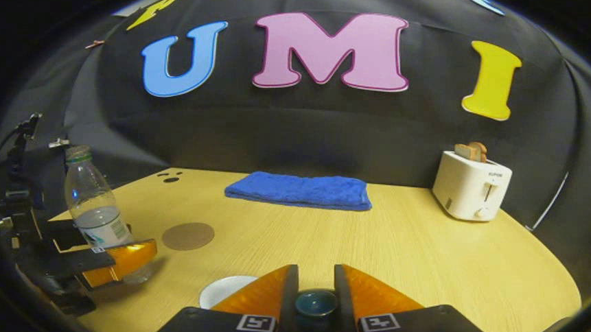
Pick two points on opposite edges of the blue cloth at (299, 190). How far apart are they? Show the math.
Actual size ≈ 35.4 cm
Edges: (229, 185), (367, 195)
Apparent size = √((367 - 229)² + (195 - 185)²) = 138 px
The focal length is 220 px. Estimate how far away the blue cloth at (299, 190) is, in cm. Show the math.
Distance = focal length · actual size / apparent size = 220 · 35.4 / 138 = 56.4 cm
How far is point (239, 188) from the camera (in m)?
0.538
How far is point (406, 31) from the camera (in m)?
0.396
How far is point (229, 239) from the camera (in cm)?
35.8
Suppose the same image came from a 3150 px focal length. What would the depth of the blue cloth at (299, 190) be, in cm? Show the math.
Distance = focal length · actual size / apparent size = 3150 · 35.4 / 138 = 808.0 cm
